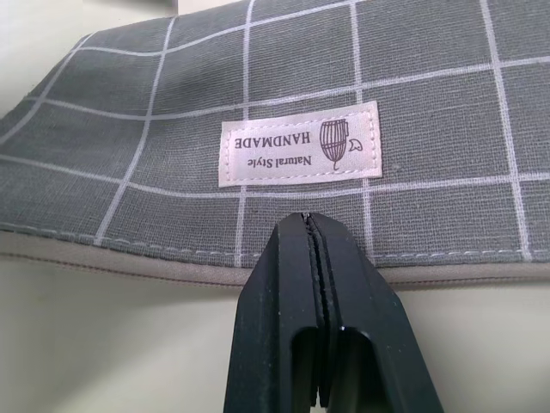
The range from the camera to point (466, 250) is 8.3 cm.
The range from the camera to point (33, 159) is 12.0 cm.
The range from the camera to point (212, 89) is 12.3 cm.
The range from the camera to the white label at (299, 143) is 10.8 cm.
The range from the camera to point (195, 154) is 11.7 cm.
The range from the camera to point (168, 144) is 12.1 cm.
